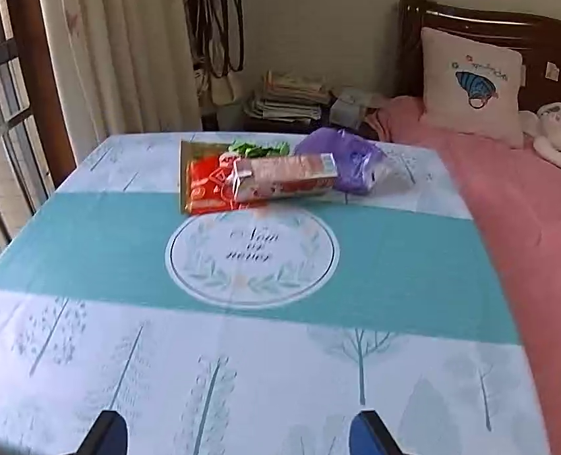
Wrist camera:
Q1. For this image, is the camera closer to the purple bag at pixel column 346, row 157 or not, when compared with the table at pixel column 118, row 266? Yes or no?
A1. No

Q2. So how far away from us is the red packet at pixel column 211, row 184 in this picture, in inches? Answer in a sentence.
A2. Relative to the camera, the red packet at pixel column 211, row 184 sits at a depth of 22.0 inches.

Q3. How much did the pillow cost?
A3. Can't tell from the photo.

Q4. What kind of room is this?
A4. It looks like a bedroom, with a cloth-covered table next to a bed.

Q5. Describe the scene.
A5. A table with a white and teal plant-patterned cloth holds a small group of colorful packages near its far side. To the right is a bed with pink bedding and a decorated pillow. A curtain hangs on the left, and a stack of papers or magazines sits in the background.

